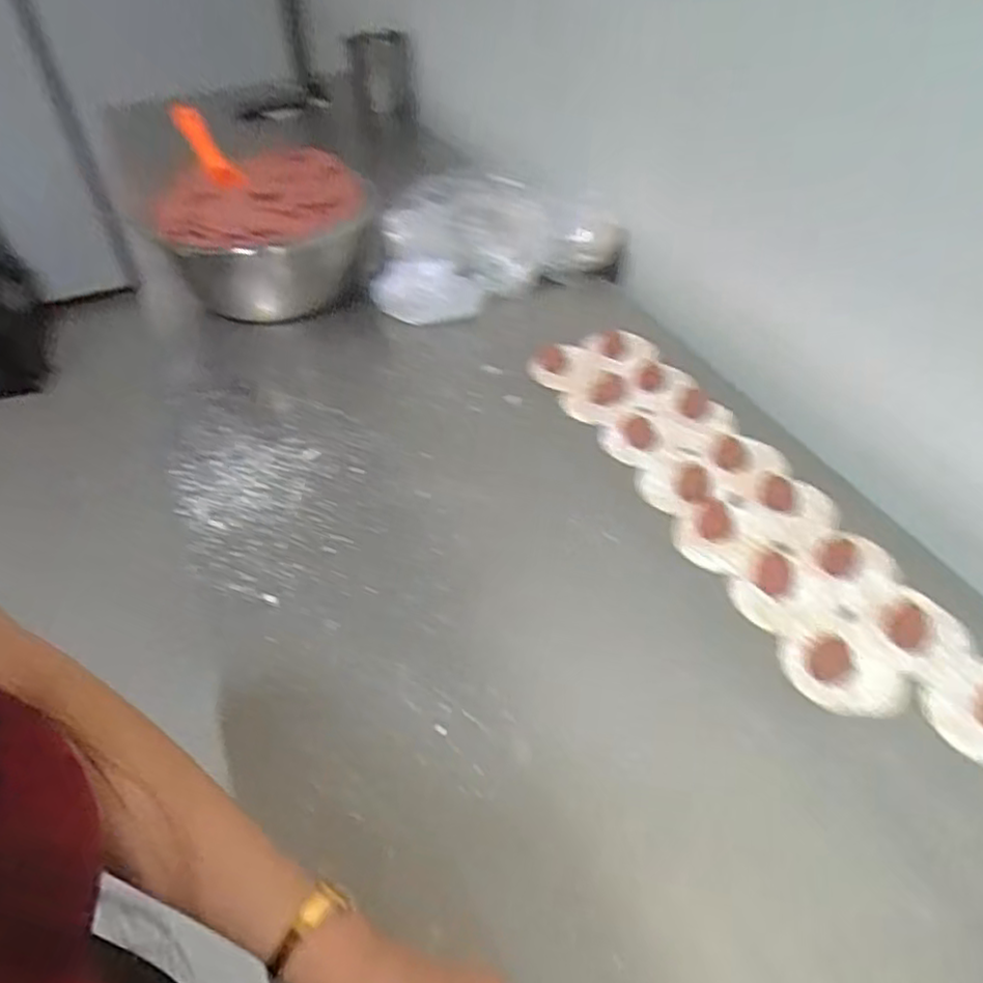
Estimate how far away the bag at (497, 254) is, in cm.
101.7
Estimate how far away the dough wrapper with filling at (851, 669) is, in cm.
56.1
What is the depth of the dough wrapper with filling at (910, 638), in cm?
58.2
